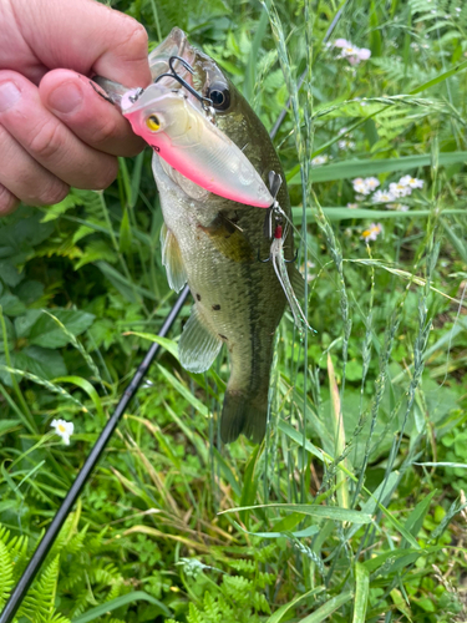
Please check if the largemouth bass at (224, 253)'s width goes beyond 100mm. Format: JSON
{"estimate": false}
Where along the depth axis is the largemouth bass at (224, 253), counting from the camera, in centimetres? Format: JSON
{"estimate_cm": 29.1}
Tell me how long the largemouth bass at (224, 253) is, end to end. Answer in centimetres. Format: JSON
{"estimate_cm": 18.0}
